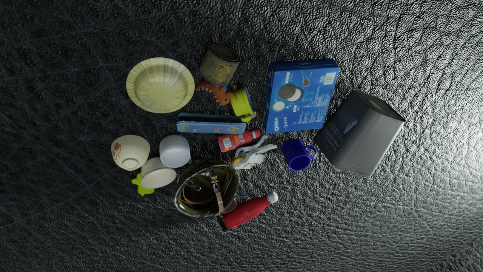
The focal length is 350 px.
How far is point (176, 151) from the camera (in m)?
1.065
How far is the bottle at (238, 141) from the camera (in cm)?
112.0
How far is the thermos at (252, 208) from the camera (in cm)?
139.5
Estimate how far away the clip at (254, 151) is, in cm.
113.2
